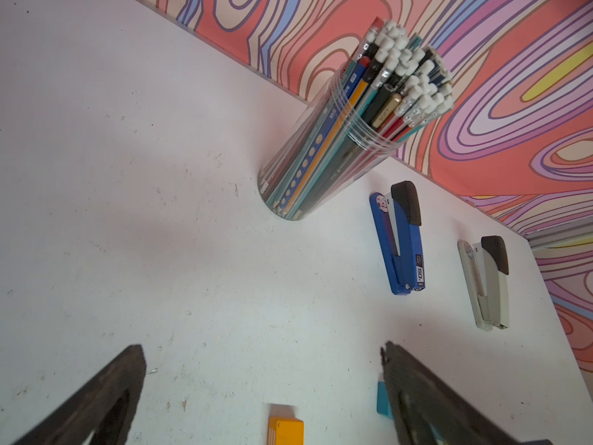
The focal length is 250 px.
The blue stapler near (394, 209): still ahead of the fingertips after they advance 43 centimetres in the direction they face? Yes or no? No.
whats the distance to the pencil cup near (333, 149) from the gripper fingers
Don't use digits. Seventeen centimetres.
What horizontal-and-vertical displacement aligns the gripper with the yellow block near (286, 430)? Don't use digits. Two centimetres right / fifteen centimetres down.
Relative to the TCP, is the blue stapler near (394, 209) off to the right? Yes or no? Yes.
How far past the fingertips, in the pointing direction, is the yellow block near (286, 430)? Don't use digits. Five centimetres.
